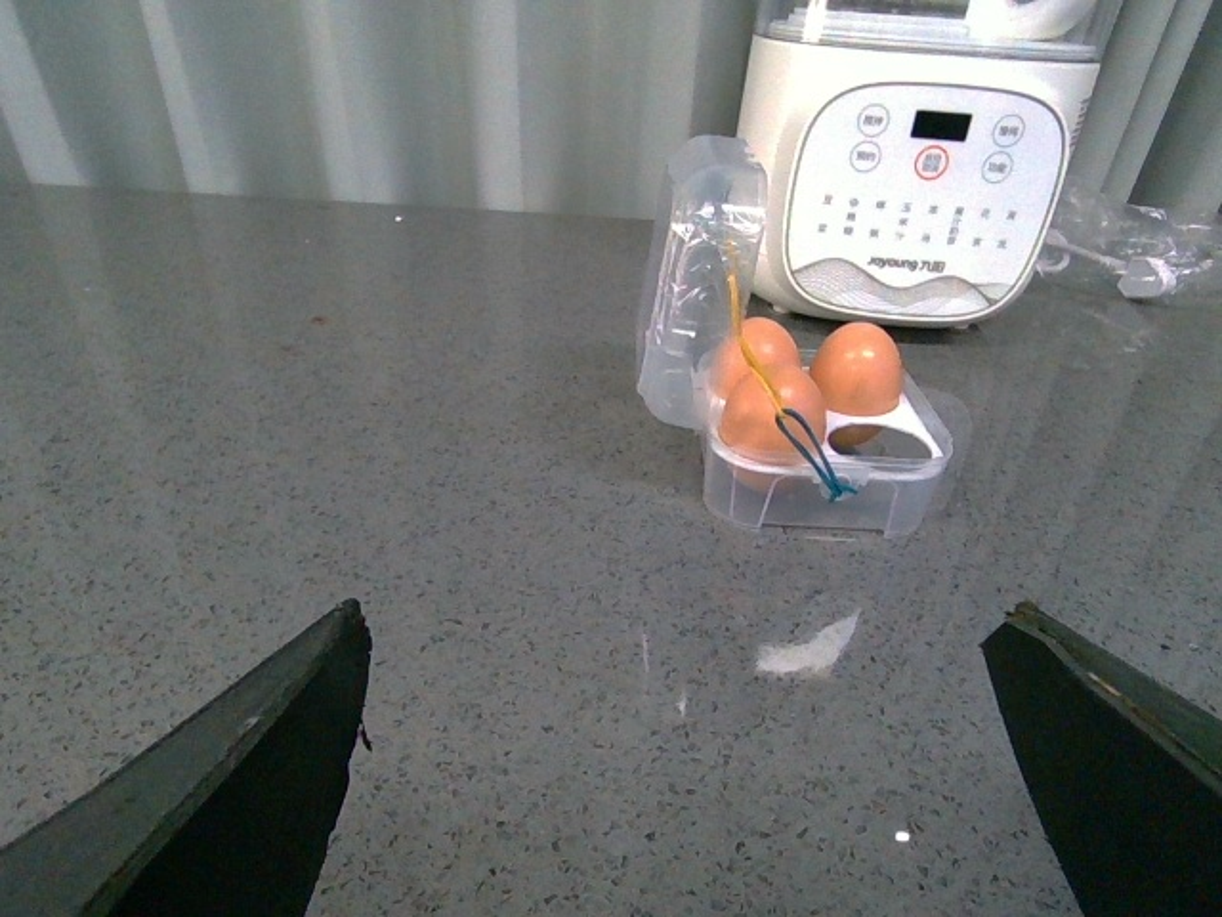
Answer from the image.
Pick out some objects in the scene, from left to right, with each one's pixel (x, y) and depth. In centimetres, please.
brown egg: [747, 426], 30.2 cm
brown egg: [768, 341], 33.3 cm
brown egg: [858, 369], 33.7 cm
clear plastic egg carton: [894, 476], 30.2 cm
white egg cooker: [913, 155], 43.2 cm
clear plastic bag: [1096, 243], 63.0 cm

